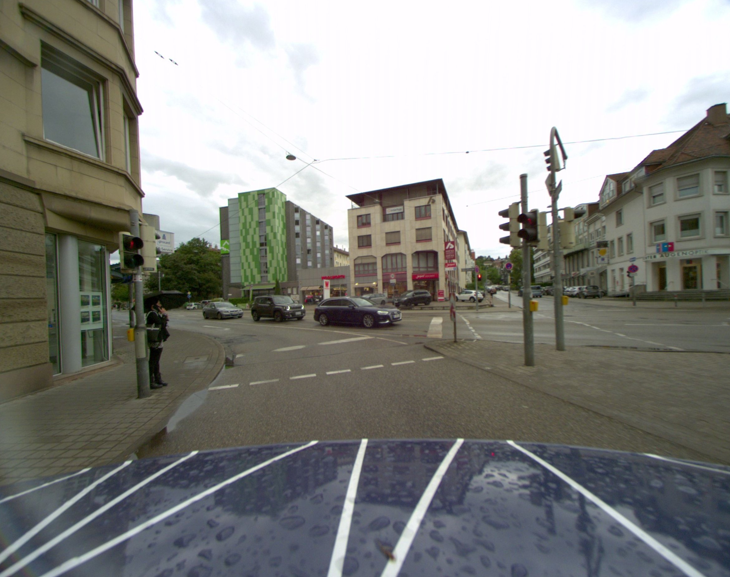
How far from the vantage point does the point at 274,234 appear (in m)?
54.3

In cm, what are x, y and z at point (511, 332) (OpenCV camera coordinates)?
(538, 164, 1036)

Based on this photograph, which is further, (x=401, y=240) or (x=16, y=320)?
(x=401, y=240)

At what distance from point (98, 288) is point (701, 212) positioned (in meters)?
37.4

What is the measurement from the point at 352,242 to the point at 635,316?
32.8m

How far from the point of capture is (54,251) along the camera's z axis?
5.61 m

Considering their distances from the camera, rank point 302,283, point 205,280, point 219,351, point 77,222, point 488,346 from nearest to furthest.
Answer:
point 77,222 → point 488,346 → point 219,351 → point 302,283 → point 205,280

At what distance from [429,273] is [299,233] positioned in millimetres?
32830

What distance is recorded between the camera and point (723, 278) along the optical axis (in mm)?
22720

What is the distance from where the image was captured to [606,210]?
115ft

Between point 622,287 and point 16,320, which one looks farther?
point 622,287

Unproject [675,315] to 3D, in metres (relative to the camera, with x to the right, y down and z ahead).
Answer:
(16.40, 1.45, 14.92)

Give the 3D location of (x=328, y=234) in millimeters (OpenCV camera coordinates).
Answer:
(-9503, -14149, 74531)

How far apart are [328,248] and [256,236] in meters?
22.4

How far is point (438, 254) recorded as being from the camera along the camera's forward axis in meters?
41.1

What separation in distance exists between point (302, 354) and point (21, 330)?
5408 mm

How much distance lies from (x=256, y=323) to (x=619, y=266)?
39.9 m

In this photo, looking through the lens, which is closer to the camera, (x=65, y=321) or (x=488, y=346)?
(x=65, y=321)

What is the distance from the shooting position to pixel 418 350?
8019 mm

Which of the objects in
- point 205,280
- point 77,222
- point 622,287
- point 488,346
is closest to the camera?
point 77,222

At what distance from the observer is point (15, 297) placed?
4.71 metres

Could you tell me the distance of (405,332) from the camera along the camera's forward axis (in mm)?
11573

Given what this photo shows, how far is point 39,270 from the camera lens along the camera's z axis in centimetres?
509
